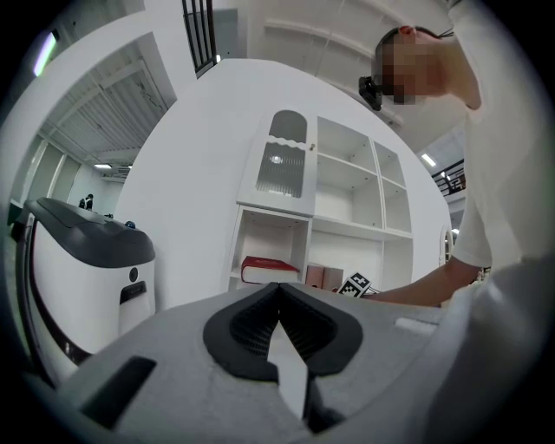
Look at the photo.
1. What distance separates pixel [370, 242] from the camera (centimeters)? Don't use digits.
eighty centimetres
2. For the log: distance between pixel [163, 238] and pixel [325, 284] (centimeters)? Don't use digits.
eighty-eight centimetres
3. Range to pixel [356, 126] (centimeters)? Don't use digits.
one hundred seven centimetres
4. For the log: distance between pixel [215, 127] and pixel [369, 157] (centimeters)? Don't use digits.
one hundred ten centimetres
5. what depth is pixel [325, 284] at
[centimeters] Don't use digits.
forty-four centimetres
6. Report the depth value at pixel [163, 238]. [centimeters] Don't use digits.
sixty-two centimetres
